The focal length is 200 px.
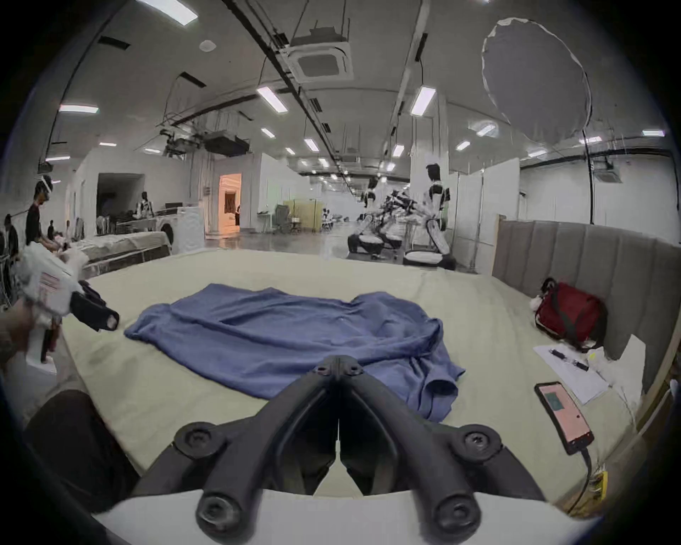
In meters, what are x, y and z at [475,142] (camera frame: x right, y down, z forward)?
(5.592, -5.423, 5.946)

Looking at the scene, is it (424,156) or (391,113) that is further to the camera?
(391,113)

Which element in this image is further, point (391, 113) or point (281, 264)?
point (391, 113)

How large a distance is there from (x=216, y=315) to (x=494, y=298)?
2.960 feet

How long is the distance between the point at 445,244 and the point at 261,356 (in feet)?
8.699

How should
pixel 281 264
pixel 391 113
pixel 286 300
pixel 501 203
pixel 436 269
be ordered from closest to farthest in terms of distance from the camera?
pixel 286 300 → pixel 281 264 → pixel 436 269 → pixel 501 203 → pixel 391 113

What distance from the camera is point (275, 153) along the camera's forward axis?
729.3cm

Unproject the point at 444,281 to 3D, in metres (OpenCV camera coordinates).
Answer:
(0.476, 0.038, 0.841)

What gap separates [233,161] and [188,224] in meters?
5.736

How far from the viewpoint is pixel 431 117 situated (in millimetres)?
4565

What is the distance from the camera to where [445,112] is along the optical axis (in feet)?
14.444

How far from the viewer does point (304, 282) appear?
2.283 feet

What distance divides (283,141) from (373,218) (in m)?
6.233

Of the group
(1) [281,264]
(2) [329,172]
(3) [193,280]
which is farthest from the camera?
(2) [329,172]

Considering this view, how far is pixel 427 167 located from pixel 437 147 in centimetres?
383.5

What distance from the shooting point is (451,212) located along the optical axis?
3904mm

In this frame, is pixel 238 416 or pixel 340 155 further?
pixel 340 155

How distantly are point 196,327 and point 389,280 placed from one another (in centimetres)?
67.7

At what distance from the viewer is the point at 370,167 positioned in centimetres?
785.5

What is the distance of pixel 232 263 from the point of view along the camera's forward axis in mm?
880

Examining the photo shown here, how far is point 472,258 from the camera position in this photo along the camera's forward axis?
296.8 centimetres

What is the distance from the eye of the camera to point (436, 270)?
1.039 metres

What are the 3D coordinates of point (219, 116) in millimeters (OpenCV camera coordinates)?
(-4732, -6114, 5339)
